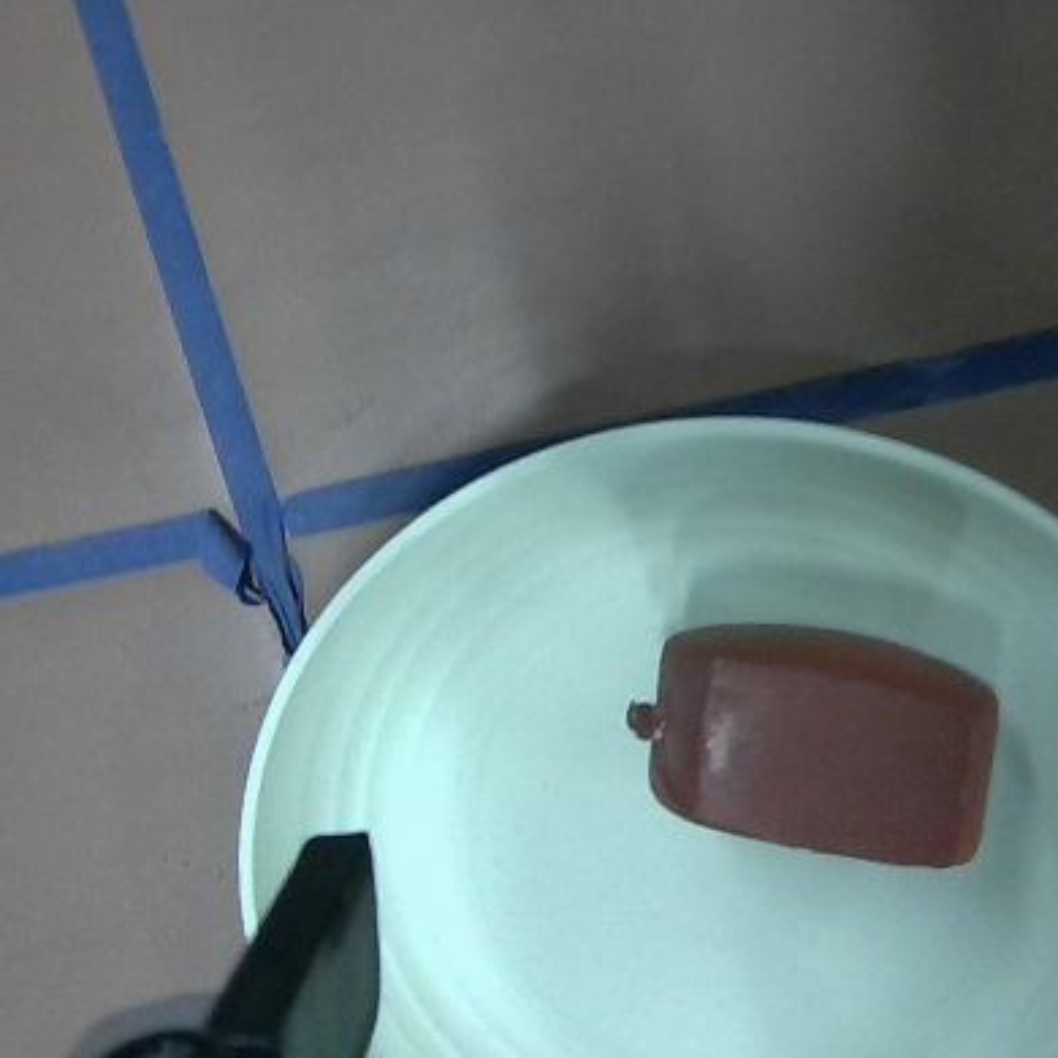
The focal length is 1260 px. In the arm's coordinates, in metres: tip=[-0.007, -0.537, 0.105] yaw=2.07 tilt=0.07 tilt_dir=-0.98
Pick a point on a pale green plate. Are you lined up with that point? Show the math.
Pale green plate: at (565, 921)
Going straight down, the gripper lands at: (750, 706)
Gap right in the picture ≈ -0.040 m
Gap up in the picture ≈ -0.063 m
Picture right, in the arm's axes = (cos(yaw), sin(yaw)) = (cos(2.07), sin(2.07)) = (-0.479, 0.878)
Picture up, in the arm's axes = (-sin(yaw), cos(yaw)) = (-0.878, -0.479)
Move = gap right × picture right + gap up × picture up = -0.040 × (-0.479, 0.878) + (-0.063) × (-0.878, -0.479) = (0.074, -0.005) m
Goal = tip + move = (-0.007, -0.537) + (0.074, -0.005) = (0.067, -0.542) m
Distance to move = √(0.074² + (-0.005)²) = 0.074 m
Lined up (within 0.02 m)? 0.074 ≥ 0.02, so no
